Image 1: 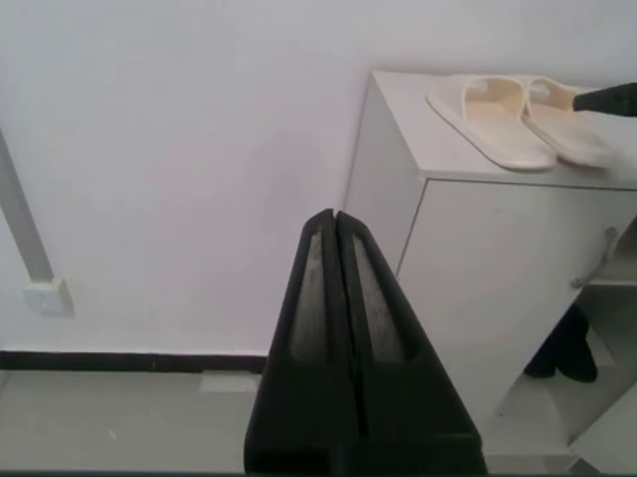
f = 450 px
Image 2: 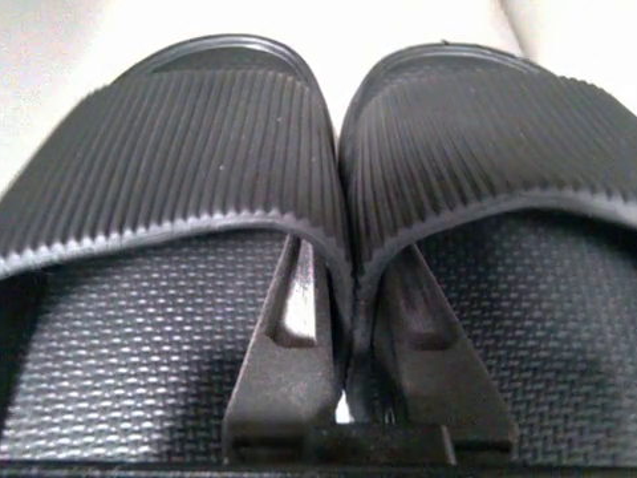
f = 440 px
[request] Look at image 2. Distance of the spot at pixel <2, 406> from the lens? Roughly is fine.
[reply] 111 mm
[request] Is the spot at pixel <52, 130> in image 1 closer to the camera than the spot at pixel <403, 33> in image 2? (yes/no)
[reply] No
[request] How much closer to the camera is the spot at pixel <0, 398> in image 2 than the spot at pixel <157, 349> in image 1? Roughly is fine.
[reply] 934 mm
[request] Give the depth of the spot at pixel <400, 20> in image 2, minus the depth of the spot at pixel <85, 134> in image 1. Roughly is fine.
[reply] -463 mm
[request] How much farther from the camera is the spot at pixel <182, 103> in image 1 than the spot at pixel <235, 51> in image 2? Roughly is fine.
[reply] 536 mm
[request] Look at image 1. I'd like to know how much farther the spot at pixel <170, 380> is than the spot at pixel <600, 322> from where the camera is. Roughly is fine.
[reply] 169 mm
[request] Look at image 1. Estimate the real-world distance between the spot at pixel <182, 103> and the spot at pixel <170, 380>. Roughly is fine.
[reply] 707 mm
